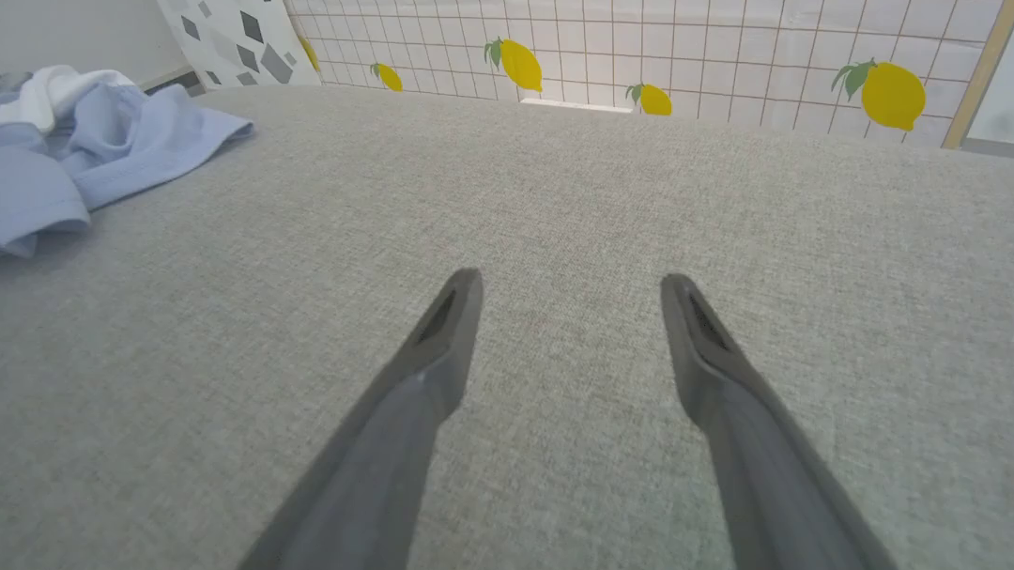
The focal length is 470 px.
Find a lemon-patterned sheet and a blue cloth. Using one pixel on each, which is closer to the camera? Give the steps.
Lemon-patterned sheet: pixel (789, 17), depth ≈ 63.5 cm
Blue cloth: pixel (33, 179), depth ≈ 20.7 cm
Comparison: 20.7 < 63.5
Closer: blue cloth
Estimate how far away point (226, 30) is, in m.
1.168
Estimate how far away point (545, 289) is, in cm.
16.3
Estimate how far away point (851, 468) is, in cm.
10.7
